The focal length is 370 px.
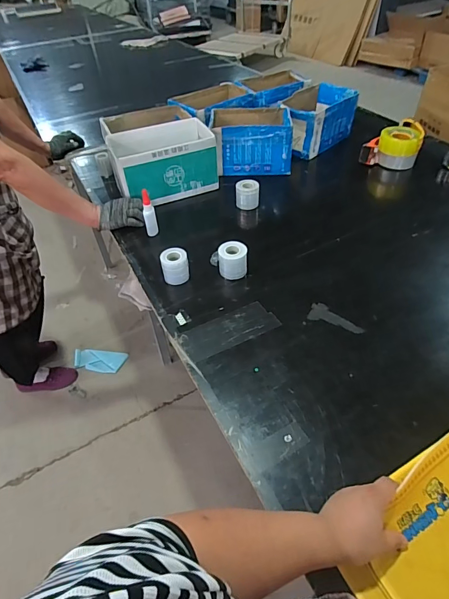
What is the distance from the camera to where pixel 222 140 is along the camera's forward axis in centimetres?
116.1

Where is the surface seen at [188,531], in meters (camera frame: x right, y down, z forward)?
(-0.036, 0.227, 0.361)

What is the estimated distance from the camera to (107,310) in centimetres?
201.1

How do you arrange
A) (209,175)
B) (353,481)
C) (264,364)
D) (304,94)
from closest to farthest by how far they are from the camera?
(353,481) → (264,364) → (209,175) → (304,94)

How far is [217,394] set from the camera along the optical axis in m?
0.67

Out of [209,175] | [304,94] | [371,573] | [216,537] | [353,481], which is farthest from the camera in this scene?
[304,94]

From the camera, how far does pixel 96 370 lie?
1.72 metres

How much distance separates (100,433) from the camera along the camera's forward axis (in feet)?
4.92

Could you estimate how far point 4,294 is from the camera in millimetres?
1163

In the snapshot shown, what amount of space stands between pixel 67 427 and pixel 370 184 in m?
1.52

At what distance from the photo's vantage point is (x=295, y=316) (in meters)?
0.79

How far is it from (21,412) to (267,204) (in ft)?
4.39

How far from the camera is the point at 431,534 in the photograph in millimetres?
494

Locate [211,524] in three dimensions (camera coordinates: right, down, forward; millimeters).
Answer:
(-13, 233, 382)

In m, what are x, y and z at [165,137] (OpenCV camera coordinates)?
(-0.188, -0.512, 1.168)

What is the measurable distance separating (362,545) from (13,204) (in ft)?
3.94

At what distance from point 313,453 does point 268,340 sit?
0.784 feet

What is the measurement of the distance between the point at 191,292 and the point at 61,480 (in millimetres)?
982

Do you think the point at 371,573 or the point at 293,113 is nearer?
the point at 371,573

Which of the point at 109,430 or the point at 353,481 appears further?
the point at 109,430

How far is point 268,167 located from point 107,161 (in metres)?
0.55

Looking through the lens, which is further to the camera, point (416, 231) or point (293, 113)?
point (293, 113)

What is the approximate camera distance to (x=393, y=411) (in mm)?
636
